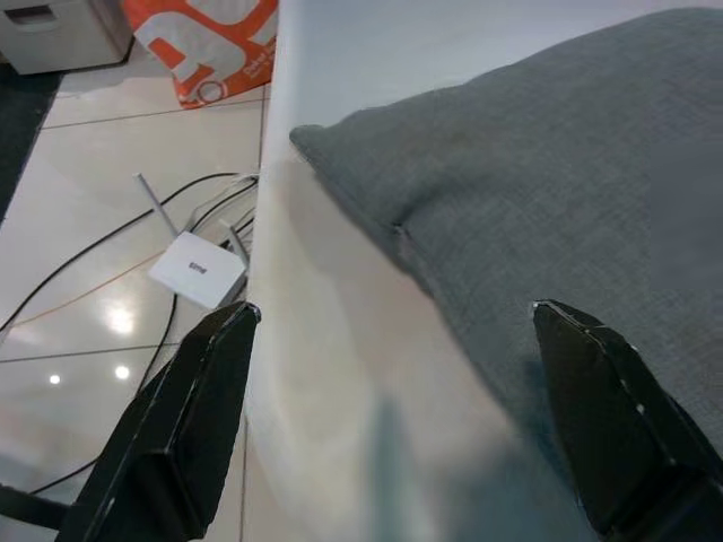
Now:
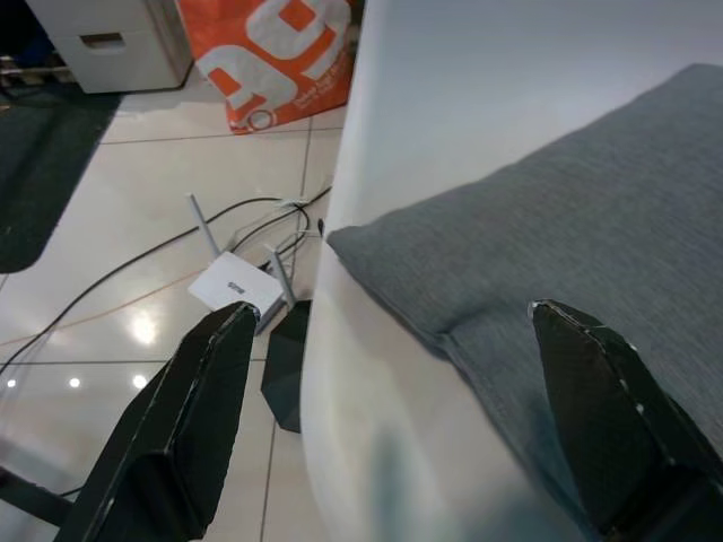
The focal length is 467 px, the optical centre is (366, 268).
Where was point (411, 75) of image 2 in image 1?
[341, 27]
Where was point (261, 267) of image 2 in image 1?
[221, 245]
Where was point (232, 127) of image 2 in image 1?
[181, 101]
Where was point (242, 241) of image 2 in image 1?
[201, 219]
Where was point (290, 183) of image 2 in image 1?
[247, 156]
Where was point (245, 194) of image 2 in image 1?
[201, 171]
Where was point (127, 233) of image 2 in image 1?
[80, 220]
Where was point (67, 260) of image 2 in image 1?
[19, 253]
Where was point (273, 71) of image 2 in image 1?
[218, 38]
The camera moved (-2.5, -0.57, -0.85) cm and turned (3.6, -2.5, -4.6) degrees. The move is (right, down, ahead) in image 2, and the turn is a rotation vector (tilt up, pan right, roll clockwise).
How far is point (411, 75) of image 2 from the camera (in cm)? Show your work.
In image 1: (341, 27)
Lens distortion: small
With the camera's turn undone = (341, 27) rotated by (-3.6, 2.5, 4.6) degrees = (379, 63)
Parallax in x = 379 - 411 = -32 px
Pixels from centre = 379 - 366 = 13 px
Depth = (focal length * move right - pixels from centre * move ahead) / parallax = (467 * (-2.5) - 13 * (-0.85)) / (-32) = (-1167.5 - (-11.05)) / (-32) = -1156.45 / (-32) = 36.1 cm
